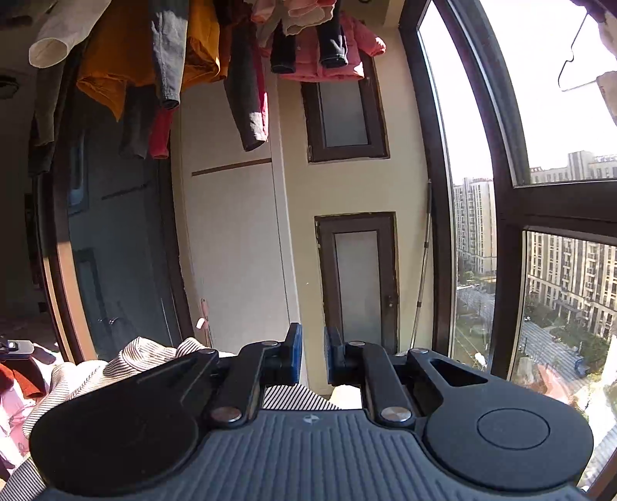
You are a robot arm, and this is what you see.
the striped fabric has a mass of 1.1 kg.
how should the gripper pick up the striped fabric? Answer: pinch a loose fold gently and lift slowly so it doesn't snag or drag other clothes along.
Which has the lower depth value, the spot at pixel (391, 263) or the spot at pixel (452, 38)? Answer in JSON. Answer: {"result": "spot at pixel (452, 38)"}
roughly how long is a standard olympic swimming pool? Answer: it's 50 meters long.
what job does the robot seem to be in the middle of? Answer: it seems to be handling laundry, though the exact step isn't clear.
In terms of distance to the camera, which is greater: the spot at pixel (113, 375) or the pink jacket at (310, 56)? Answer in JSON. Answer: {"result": "pink jacket at (310, 56)"}
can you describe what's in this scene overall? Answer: it looks like a bright enclosed balcony with clothes hanging overhead and tall dark-framed windows on the right. a black gripper is in the foreground, with striped fabric and other clothes behind it on the left. apartment buildings can be seen outside.
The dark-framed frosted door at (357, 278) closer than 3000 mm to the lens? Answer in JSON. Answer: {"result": true}
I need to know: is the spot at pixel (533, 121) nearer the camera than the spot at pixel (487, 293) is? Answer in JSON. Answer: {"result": true}
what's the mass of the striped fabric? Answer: 1.1 kg
